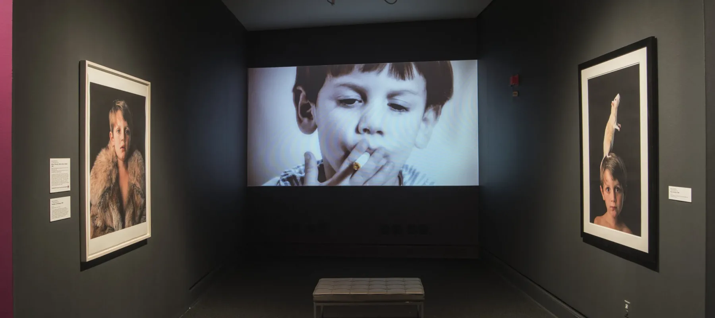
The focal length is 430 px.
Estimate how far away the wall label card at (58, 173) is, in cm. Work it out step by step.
Opposite edges: (60, 158), (60, 192)
True span ≈ 16.6 cm
Span in pixels = 192 − 158 = 34 px
Distance from the camera = focal length × true span ÷ span in pixels = 430 × 16.6 ÷ 34 = 209.9 cm
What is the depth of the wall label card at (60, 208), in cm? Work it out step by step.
Opposite edges: (60, 197), (60, 220)
True span ≈ 11.1 cm
Span in pixels = 220 − 197 = 23 px
Distance from the camera = focal length × true span ÷ span in pixels = 430 × 11.1 ÷ 23 = 207.5 cm
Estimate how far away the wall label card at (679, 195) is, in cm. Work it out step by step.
Opposite edges: (668, 192), (691, 195)
True span ≈ 11.8 cm
Span in pixels = √((691 − 668)² + (195 − 192)²) = 23 px
Distance from the camera = focal length × true span ÷ span in pixels = 430 × 11.8 ÷ 23 = 220.6 cm
